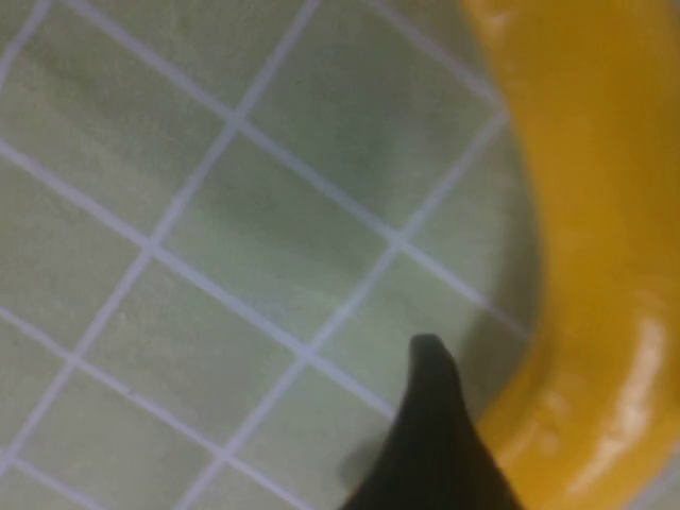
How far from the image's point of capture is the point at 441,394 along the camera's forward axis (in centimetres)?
8.2

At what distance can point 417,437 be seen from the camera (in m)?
0.07

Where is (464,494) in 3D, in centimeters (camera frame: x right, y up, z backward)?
(0.9, -1.6, -4.6)

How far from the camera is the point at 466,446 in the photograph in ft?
0.21

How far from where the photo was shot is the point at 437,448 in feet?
0.21

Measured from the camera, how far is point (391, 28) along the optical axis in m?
0.13

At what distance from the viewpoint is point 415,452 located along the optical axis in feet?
0.20

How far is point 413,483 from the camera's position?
0.05 metres

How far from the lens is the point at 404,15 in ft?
0.42

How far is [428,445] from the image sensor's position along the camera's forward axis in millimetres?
65
